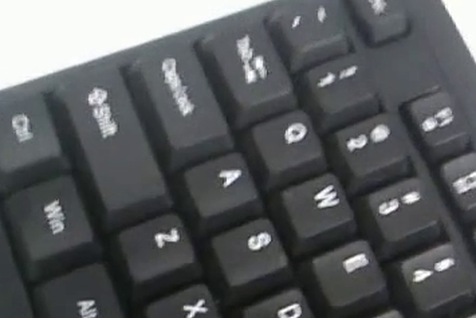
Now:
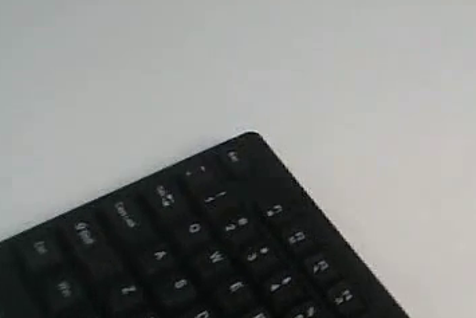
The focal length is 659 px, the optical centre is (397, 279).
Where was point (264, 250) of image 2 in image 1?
[414, 198]
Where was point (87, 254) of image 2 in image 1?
[102, 154]
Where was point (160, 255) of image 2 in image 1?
[229, 179]
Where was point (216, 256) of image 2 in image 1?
[328, 198]
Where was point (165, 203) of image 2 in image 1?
[249, 74]
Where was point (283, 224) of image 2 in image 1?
[452, 152]
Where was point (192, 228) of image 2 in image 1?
[290, 133]
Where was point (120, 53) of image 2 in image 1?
out of view
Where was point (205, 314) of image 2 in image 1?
[298, 310]
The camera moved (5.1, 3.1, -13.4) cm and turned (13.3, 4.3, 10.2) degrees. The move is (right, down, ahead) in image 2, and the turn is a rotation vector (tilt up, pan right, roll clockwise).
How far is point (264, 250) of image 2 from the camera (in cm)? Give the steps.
Match in image 1: (414, 198)
Lens distortion: small
Without the rotation = (414, 198) rotated by (-13.3, -4.3, -10.2) degrees = (364, 354)
Parallax in y = 354 - 250 = 104 px
Pixels from centre = 354 - 279 = 75 px
Depth = (focal length × move down - pixels from centre × move ahead) / parallax = (659 × 3.1 - 75 × (-13.4)) / 104 = (2042.9 - (-1005)) / 104 = 3047.9 / 104 = 29.3 cm
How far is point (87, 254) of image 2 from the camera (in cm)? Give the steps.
Match in image 1: (102, 154)
Lens distortion: small
Without the rotation = (102, 154) rotated by (-13.3, -4.3, -10.2) degrees = (39, 366)
Parallax in y = 366 - 254 = 112 px
Pixels from centre = 366 - 279 = 87 px
Depth = (focal length × move down - pixels from centre × move ahead) / parallax = (659 × 3.1 - 87 × (-13.4)) / 112 = (2042.9 - (-1165.8)) / 112 = 3208.7 / 112 = 28.6 cm
